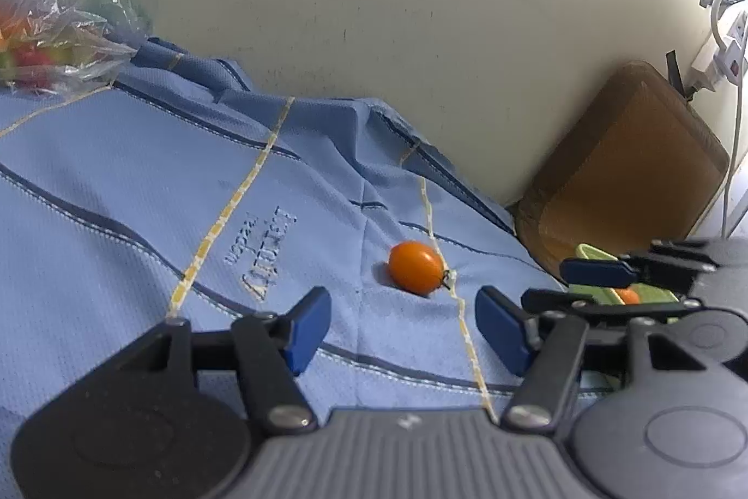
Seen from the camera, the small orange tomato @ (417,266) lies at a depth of 23.7 cm.
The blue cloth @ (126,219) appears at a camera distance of 15.8 cm.
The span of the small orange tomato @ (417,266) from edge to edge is 3.4 cm.
